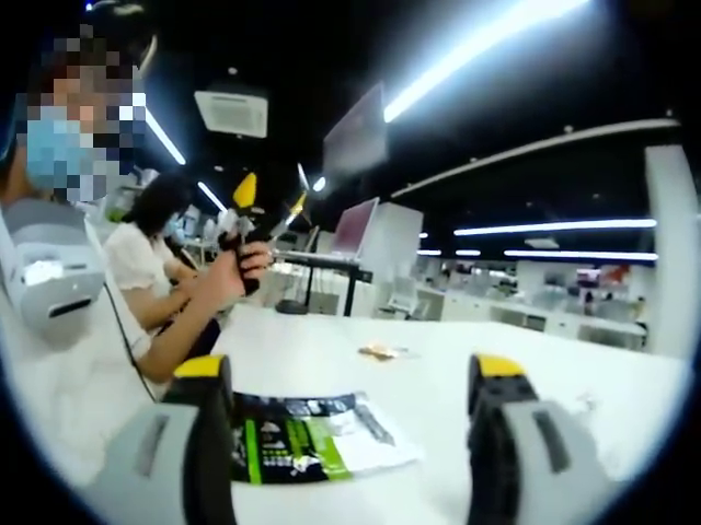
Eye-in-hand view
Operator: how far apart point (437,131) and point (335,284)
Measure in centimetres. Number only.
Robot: 219
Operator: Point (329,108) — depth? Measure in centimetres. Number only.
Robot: 222
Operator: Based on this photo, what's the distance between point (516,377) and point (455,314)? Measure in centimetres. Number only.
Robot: 289
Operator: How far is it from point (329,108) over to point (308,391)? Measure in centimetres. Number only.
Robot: 274
